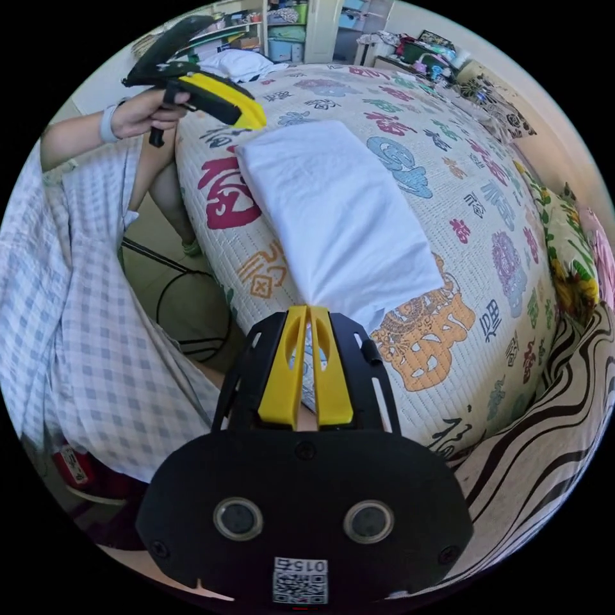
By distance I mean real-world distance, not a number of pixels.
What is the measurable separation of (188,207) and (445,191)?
505 millimetres

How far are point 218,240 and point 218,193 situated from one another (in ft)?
0.30

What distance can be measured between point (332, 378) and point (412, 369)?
22.6 centimetres

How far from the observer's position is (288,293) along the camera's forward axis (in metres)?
0.23

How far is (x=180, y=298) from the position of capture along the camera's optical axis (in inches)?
32.25

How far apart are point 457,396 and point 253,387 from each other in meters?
0.35

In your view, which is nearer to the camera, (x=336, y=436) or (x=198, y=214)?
(x=336, y=436)

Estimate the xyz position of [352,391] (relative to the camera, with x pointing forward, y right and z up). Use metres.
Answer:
(0.067, 0.018, -0.032)

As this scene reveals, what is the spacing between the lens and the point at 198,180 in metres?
0.24

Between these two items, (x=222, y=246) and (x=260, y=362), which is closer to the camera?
(x=260, y=362)

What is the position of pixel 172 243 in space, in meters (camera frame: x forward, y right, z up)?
(0.831, -0.804, 0.405)

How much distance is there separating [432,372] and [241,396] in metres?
0.29

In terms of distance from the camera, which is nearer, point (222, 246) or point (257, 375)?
point (257, 375)

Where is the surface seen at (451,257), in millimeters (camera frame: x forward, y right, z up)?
(249, 254, 97)

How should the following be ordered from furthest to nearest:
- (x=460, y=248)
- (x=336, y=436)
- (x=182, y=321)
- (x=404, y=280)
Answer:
1. (x=182, y=321)
2. (x=460, y=248)
3. (x=404, y=280)
4. (x=336, y=436)

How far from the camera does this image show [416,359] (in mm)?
236

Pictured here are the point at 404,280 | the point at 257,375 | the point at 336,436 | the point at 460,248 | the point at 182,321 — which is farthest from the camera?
the point at 182,321

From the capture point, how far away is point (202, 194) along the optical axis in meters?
0.24

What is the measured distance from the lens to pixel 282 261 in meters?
0.23

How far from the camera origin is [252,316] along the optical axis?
0.749 ft

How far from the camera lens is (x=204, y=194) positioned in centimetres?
23.9

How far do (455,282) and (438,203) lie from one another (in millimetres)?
161

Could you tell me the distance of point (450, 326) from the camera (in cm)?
24.1
